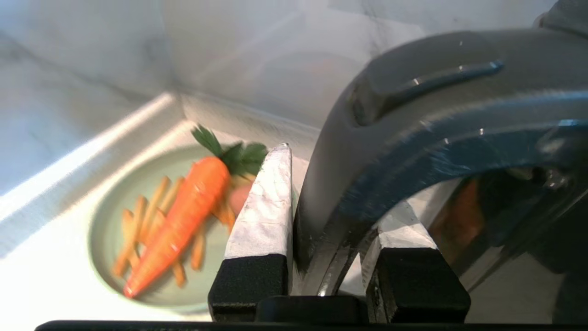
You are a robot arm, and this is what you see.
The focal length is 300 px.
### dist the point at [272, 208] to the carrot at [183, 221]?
Just about 21.0 cm.

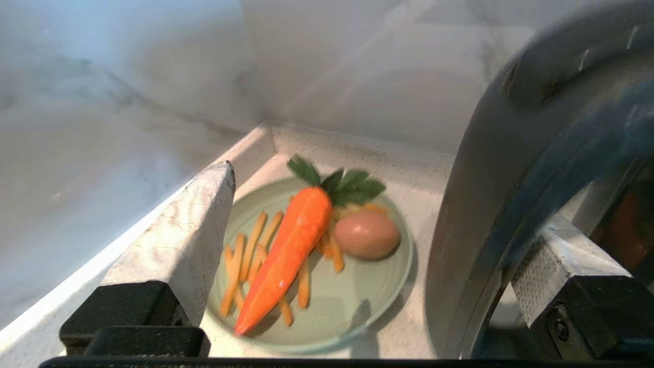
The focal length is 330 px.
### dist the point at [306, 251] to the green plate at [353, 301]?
Just about 6.0 cm.

